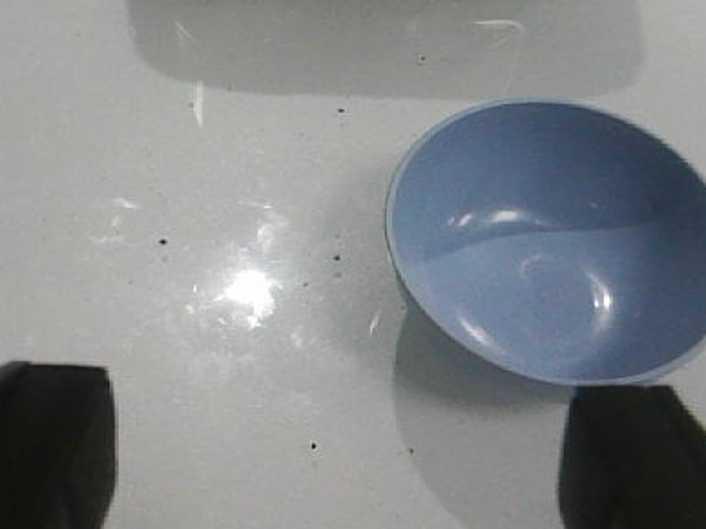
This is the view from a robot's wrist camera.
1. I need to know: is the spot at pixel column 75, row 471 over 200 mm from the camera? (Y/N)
N
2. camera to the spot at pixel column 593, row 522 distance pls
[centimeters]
About 9.9 cm from the camera.
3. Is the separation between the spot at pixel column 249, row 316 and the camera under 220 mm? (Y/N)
N
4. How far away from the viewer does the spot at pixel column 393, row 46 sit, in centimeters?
It's 47.4 cm away.
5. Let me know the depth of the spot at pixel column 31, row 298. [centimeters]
38.0 cm, roughly.
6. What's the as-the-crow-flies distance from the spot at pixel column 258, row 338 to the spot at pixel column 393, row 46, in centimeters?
~18.8 cm
